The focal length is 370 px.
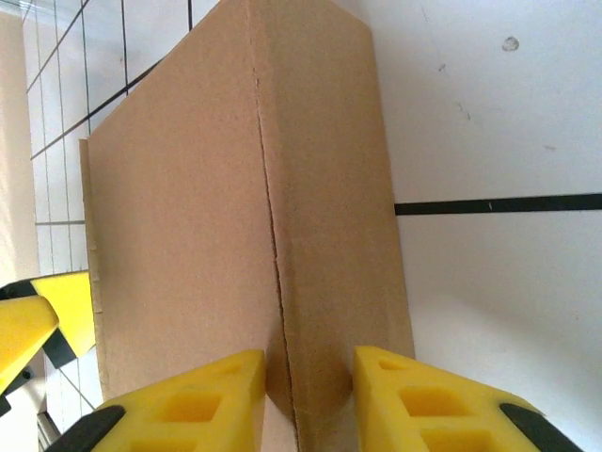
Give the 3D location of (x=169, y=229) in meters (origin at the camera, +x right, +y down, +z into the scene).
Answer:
(-0.046, 0.000, 0.129)

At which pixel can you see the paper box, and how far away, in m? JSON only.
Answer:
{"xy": [189, 217], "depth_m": 0.119}

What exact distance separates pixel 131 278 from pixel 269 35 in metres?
0.117

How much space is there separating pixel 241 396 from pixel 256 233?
0.130ft

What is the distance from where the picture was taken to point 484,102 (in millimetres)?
101

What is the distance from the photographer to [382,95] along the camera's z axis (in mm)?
123

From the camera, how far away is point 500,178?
0.325ft

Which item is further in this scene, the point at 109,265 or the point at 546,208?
the point at 109,265

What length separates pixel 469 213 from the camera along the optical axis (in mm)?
105

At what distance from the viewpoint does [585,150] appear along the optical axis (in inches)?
3.37

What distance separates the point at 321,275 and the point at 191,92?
2.71 inches

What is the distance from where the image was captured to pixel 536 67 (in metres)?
0.092

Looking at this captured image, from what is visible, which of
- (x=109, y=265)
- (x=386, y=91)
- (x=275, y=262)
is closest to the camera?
(x=275, y=262)

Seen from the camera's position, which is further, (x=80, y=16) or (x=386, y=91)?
(x=80, y=16)

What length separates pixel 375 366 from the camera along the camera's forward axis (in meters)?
0.077

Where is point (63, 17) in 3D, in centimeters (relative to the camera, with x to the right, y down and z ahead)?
(-25.3, -22.7, 39.3)

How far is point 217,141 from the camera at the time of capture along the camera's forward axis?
0.341 feet

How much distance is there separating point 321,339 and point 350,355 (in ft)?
0.040
